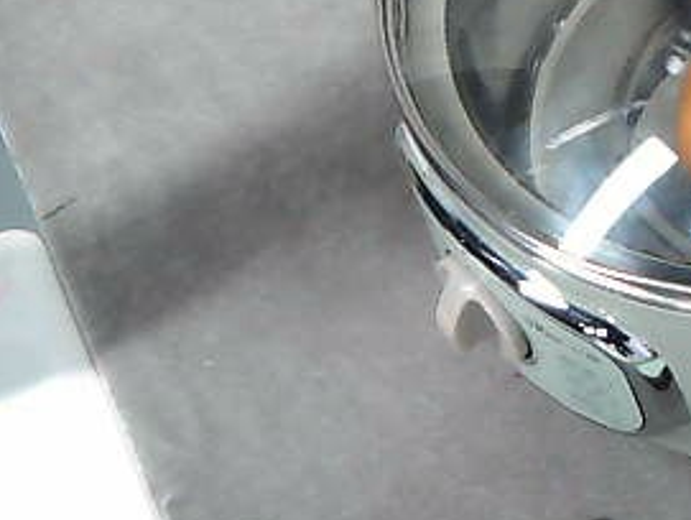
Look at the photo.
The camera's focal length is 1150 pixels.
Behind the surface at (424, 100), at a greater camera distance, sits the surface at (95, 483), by 13.9 cm.
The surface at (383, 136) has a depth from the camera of 49.7 cm.
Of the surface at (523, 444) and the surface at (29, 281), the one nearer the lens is the surface at (523, 444).
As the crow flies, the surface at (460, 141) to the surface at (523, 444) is 13.5 cm.
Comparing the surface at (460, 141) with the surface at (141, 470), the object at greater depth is the surface at (141, 470).
